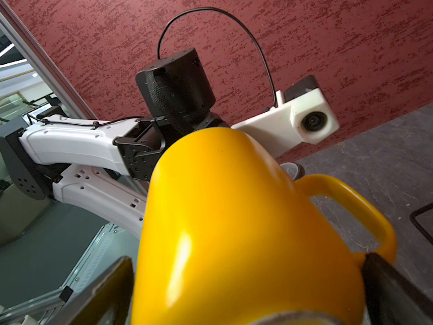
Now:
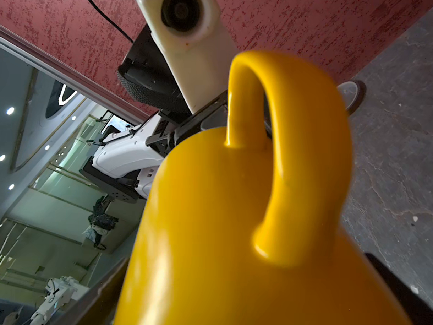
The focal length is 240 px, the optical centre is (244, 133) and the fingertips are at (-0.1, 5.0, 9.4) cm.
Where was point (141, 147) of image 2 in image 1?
[102, 143]
